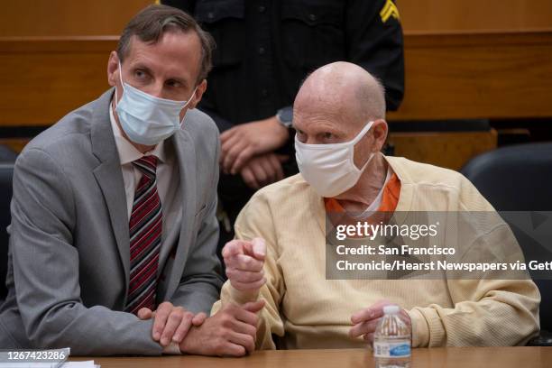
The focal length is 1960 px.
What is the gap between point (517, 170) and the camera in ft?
19.1

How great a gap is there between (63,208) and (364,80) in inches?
37.2

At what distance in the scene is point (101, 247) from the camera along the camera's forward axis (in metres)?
5.15

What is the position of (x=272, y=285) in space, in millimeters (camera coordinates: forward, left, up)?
(5258, 8, -273)

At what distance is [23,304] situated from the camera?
196 inches

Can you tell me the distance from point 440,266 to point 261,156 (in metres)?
1.43

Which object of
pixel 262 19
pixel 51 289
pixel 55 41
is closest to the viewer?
pixel 51 289

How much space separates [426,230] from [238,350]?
95 cm

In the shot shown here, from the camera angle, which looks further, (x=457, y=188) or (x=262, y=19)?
(x=262, y=19)

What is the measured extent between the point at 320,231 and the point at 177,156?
1.59 ft

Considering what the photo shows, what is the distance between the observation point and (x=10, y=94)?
8227 millimetres

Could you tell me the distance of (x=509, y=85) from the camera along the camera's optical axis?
829 cm

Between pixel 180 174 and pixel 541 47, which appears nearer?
pixel 180 174

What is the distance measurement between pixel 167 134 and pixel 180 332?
78 centimetres

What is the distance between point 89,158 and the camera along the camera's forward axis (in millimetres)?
5199

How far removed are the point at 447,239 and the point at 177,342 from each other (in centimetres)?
98

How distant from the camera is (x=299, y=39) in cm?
682

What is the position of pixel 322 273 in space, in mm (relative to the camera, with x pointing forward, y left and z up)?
(5293, -126, -243)

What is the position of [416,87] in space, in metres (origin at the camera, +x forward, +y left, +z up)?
(8.34, -0.60, 0.41)

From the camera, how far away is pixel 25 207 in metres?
5.03

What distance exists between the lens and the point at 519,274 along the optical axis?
5.31 meters

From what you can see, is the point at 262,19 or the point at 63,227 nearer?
the point at 63,227

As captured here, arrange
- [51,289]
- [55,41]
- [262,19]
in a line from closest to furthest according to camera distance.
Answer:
1. [51,289]
2. [262,19]
3. [55,41]
